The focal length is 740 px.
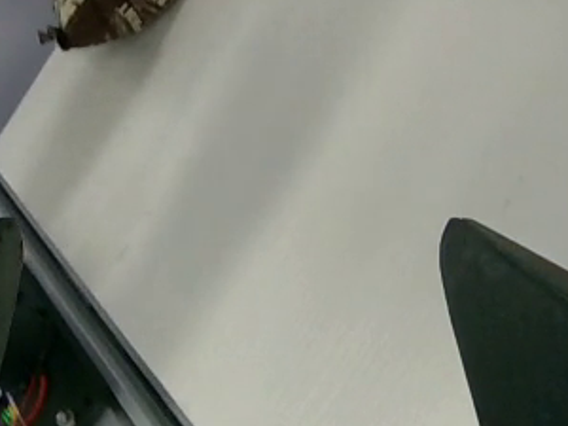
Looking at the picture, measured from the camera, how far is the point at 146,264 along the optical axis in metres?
0.554

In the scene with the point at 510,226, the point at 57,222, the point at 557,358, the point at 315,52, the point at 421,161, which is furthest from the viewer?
the point at 57,222

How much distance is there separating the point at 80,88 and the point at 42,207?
0.402ft

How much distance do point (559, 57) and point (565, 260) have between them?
0.114 m

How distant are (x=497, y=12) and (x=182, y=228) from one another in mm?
262

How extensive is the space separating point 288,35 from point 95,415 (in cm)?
30.5

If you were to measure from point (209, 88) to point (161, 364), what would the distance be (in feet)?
0.703

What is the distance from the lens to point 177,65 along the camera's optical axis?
616 millimetres

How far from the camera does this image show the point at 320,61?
1.688ft

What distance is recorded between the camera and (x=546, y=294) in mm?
103

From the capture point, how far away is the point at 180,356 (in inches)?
19.76

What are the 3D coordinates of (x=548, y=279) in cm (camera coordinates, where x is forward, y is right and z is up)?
(10.9, 3.7, -0.9)

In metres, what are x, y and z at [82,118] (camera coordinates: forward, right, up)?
(0.679, -0.189, 0.088)

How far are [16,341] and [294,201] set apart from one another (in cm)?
24.1

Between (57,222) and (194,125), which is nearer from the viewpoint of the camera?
(194,125)

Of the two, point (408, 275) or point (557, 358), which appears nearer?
point (557, 358)

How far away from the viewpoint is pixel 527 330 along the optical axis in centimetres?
10.9

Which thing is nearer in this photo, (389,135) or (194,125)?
(389,135)

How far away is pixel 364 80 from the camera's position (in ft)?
1.591

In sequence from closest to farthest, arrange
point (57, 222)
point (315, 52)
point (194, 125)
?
point (315, 52) < point (194, 125) < point (57, 222)

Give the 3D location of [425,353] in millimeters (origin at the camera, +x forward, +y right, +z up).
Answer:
(399, 72, -72)

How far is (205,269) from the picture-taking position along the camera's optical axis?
51.6 centimetres

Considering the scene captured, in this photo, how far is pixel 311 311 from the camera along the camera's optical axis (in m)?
0.451
